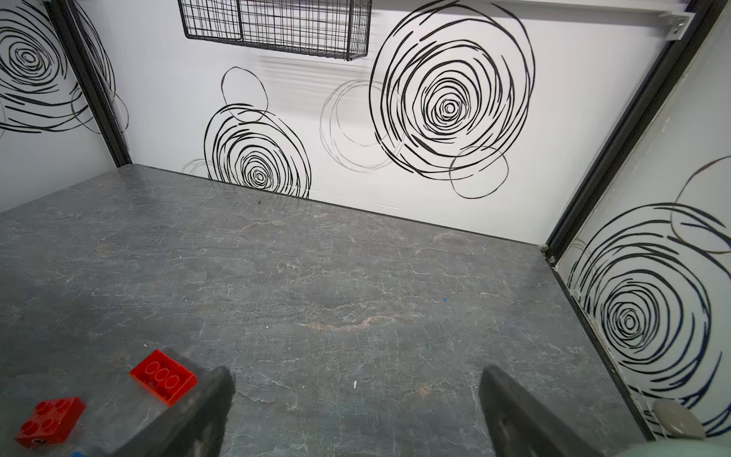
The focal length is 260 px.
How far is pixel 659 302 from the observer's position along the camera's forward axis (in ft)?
1.206

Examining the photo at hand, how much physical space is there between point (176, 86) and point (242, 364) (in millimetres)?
671

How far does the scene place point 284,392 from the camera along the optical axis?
30.1 centimetres

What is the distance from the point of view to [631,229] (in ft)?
1.425

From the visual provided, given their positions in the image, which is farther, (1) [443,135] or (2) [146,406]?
(1) [443,135]

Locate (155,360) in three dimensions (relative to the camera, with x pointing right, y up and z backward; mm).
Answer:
(-236, -144, -296)

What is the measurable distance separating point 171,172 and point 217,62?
12.40 inches

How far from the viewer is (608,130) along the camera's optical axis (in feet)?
1.588

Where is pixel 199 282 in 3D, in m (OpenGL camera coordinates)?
(-0.261, -0.083, -0.419)

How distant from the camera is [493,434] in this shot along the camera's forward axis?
0.086 meters

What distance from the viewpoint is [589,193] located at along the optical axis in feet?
1.692

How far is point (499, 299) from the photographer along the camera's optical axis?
444 millimetres

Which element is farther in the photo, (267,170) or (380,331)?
(267,170)

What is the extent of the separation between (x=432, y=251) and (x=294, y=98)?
0.451 meters

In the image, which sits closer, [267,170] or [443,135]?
[443,135]

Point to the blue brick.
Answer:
[78, 455]

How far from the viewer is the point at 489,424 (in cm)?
9.0

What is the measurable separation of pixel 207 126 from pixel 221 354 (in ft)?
1.900
